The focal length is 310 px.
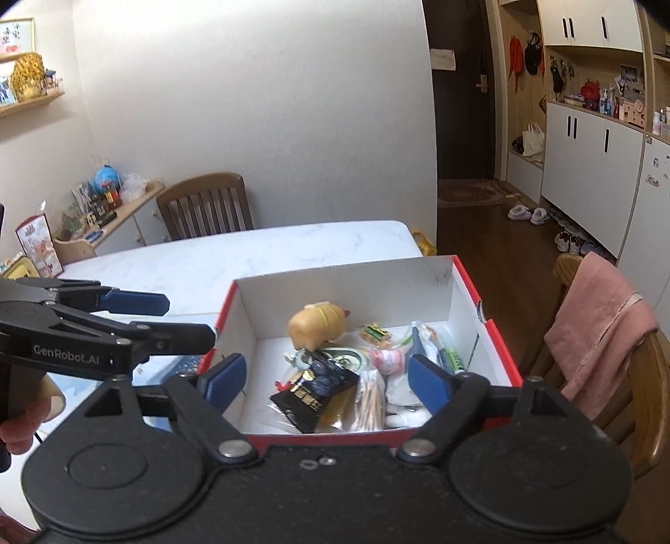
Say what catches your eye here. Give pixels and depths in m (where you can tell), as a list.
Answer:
- black snack packet (314,389): 0.288 m
- pink towel (599,327)

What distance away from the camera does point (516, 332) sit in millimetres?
1305

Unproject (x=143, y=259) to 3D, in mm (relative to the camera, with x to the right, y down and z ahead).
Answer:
(-514, -74, 751)

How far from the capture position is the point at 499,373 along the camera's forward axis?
9.34 inches

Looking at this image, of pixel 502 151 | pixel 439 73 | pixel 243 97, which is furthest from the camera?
pixel 502 151

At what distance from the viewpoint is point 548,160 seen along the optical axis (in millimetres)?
1867

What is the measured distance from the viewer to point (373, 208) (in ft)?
4.700

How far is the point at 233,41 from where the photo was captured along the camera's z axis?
964 millimetres

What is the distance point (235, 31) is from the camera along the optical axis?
935 millimetres

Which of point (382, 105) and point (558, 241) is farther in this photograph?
point (558, 241)

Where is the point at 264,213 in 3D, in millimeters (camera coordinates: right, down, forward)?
(-311, -346, 1440)

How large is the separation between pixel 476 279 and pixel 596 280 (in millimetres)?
1343

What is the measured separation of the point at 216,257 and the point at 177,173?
0.917m

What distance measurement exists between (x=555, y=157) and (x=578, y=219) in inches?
20.30

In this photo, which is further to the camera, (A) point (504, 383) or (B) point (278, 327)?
(B) point (278, 327)

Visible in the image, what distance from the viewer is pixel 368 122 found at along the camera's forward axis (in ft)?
3.924

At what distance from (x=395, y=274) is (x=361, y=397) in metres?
0.160

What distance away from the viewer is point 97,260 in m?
0.823
